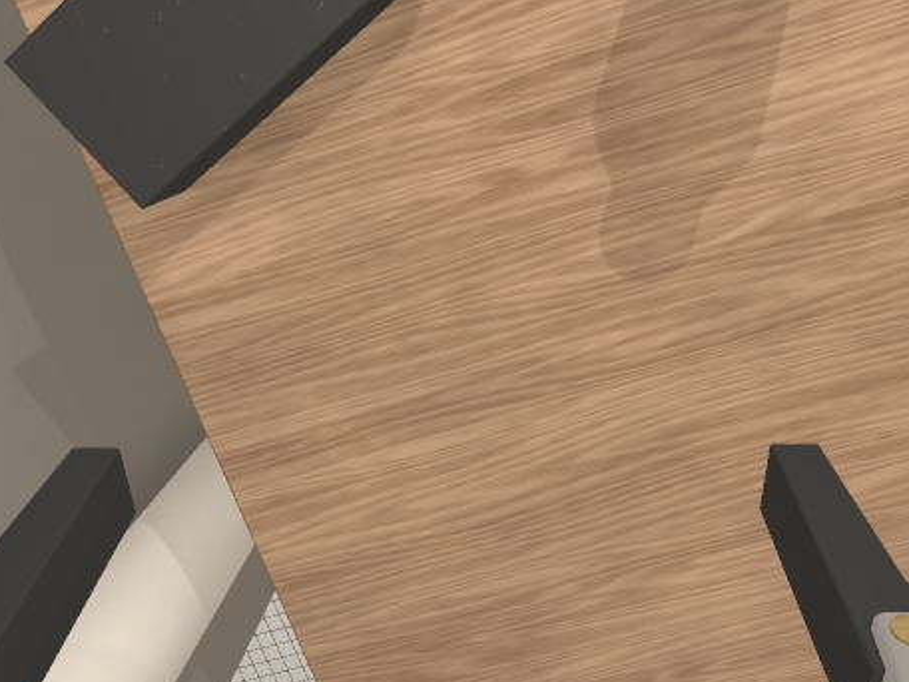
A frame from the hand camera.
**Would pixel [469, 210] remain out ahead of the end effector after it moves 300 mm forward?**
no

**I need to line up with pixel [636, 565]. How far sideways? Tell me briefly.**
75 mm right.

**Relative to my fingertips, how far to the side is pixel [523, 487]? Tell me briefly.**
20 mm right, more or less.

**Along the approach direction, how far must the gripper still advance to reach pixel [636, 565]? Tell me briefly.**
Pixel [636, 565]: 181 mm.

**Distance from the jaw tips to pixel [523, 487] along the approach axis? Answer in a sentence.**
I'd say 191 mm.

